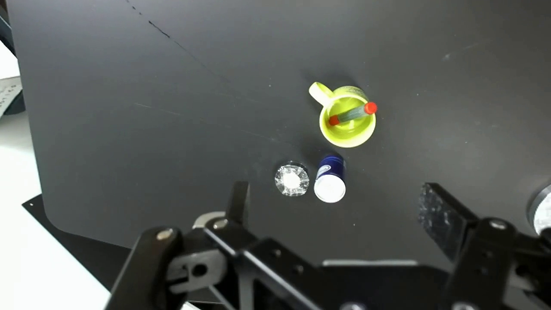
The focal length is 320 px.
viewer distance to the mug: 0.563 m
